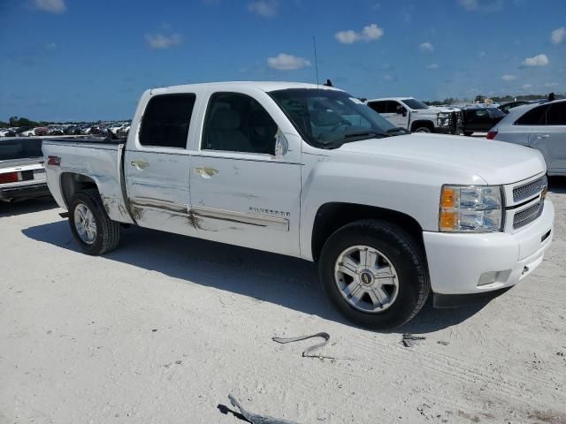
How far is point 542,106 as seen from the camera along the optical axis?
29.5 ft

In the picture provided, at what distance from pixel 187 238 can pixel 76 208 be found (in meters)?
1.39

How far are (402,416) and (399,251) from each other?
1.11m

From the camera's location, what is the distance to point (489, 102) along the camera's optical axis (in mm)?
50531

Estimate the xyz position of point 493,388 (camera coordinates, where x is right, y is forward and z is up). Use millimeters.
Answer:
(1273, 3051, -1065)

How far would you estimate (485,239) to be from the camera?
10.7ft

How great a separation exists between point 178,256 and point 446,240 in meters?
3.44

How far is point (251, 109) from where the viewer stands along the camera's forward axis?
437cm

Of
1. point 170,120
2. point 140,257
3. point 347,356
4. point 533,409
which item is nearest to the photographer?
point 533,409

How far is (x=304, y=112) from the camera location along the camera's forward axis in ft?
14.1

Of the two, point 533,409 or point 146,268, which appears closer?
point 533,409

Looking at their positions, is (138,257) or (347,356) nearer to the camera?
(347,356)

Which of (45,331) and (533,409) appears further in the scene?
(45,331)

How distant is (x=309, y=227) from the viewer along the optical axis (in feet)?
13.0

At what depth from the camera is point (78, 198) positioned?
607 centimetres

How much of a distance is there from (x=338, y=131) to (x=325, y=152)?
53 cm

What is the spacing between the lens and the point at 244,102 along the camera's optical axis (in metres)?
4.43

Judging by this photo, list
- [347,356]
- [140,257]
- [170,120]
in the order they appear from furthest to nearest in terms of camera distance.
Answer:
[140,257]
[170,120]
[347,356]

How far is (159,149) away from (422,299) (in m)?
2.88

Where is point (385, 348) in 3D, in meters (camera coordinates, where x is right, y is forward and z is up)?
(0.72, 3.57, -0.97)

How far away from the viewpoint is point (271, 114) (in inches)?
164

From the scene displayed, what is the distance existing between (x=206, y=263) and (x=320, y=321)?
6.26ft

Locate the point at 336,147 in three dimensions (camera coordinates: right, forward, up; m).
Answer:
(0.41, 3.91, 0.50)
